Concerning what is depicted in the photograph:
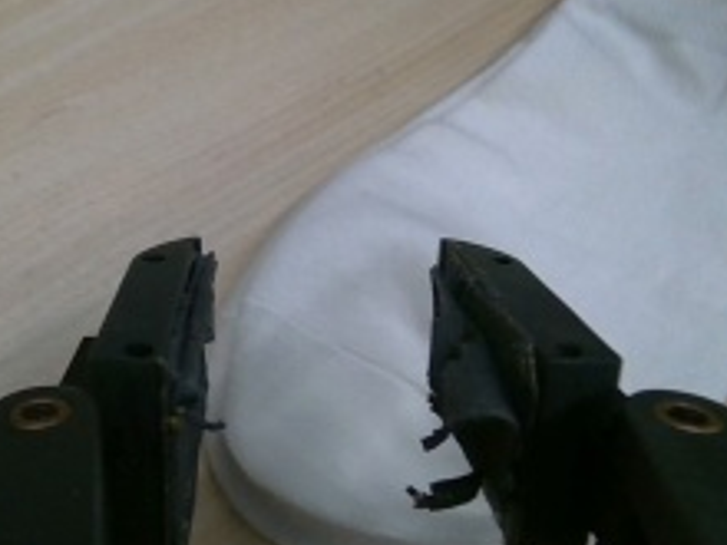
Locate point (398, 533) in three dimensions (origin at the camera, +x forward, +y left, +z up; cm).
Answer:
(12.6, -0.6, -4.5)

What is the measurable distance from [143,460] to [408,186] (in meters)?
0.104

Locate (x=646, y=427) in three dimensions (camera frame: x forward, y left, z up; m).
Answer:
(0.071, -0.026, -0.015)

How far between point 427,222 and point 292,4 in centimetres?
6.7

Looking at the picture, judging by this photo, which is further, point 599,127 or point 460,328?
point 599,127

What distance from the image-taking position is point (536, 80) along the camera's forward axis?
190 mm

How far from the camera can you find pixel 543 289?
0.091 meters

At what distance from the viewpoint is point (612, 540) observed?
0.075m

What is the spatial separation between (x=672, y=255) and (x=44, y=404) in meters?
0.152

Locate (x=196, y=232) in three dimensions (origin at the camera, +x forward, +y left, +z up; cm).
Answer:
(14.3, 3.4, 0.8)

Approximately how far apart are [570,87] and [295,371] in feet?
0.362

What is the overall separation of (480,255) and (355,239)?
0.056 metres

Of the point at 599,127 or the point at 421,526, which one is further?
the point at 599,127

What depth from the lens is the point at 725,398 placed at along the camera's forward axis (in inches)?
6.61

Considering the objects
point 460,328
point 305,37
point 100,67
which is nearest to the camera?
point 460,328

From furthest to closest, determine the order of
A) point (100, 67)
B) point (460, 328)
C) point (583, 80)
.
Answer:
point (583, 80)
point (100, 67)
point (460, 328)

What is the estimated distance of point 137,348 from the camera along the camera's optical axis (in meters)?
0.073

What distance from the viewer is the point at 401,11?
189mm

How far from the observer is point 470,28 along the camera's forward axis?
194mm

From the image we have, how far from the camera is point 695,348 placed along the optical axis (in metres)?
0.170

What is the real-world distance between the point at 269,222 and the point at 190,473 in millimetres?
75

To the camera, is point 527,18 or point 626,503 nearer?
point 626,503

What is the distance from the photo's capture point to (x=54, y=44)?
0.150 m
